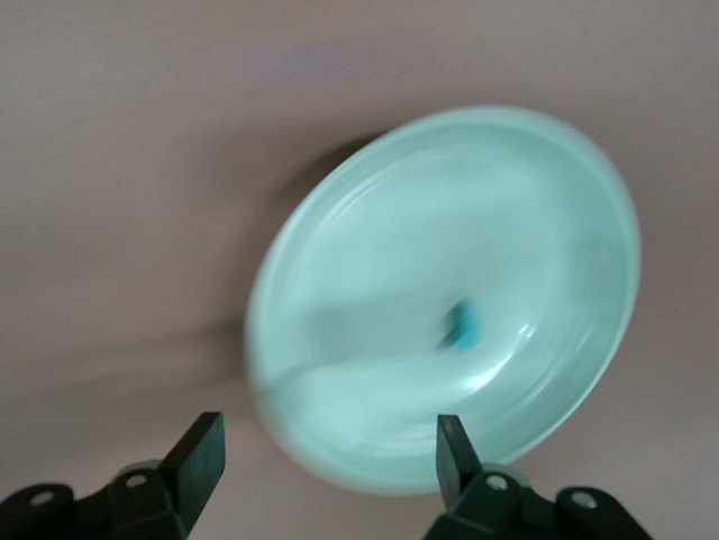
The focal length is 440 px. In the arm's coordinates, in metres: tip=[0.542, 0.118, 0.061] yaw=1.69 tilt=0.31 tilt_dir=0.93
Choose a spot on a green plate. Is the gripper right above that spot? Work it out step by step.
Green plate: at (371, 259)
Spot straight below the gripper: (313, 358)
Error right in the picture ≈ 0.031 m
Error up in the picture ≈ 0.048 m
Picture right, in the arm's axes = (cos(yaw), sin(yaw)) = (cos(1.69), sin(1.69)) = (-0.119, 0.993)
Picture up, in the arm's axes = (-sin(yaw), cos(yaw)) = (-0.993, -0.119)
Move = error right × picture right + error up × picture up = 0.031 × (-0.119, 0.993) + 0.048 × (-0.993, -0.119) = (-0.051, 0.025) m
New position = tip + move = (0.542, 0.118) + (-0.051, 0.025) = (0.491, 0.143) m
Distance to move = √((-0.051)² + 0.025²) = 0.057 m
Lined up (within 0.02 m)? 0.057 ≥ 0.02, so no
